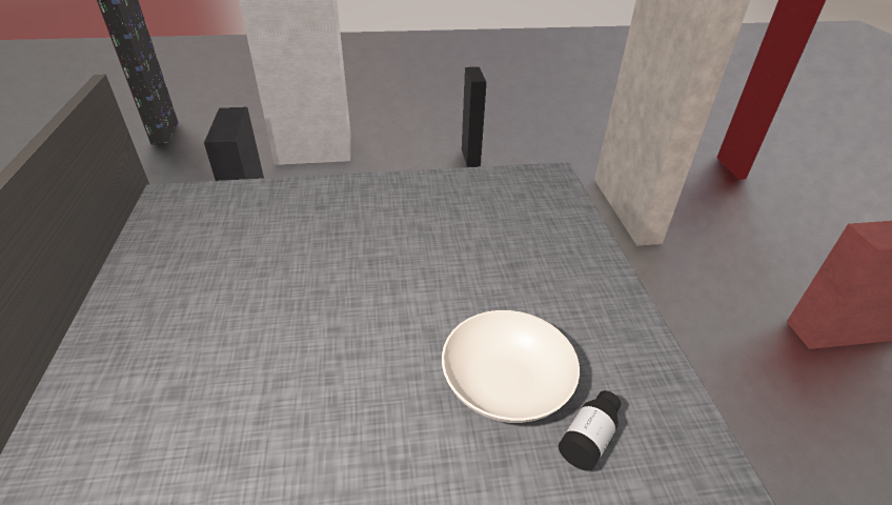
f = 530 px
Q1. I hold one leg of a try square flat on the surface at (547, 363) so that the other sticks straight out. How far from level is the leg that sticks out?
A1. 55°

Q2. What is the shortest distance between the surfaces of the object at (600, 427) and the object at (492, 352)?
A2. 19 mm

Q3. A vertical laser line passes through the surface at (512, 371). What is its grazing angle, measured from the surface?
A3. 90°

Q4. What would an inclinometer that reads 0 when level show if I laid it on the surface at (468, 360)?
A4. 33°

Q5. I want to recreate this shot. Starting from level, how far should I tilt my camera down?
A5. 40°

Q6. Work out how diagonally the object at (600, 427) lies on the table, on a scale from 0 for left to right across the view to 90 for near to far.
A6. 53°

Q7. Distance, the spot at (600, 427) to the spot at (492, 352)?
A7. 186 mm

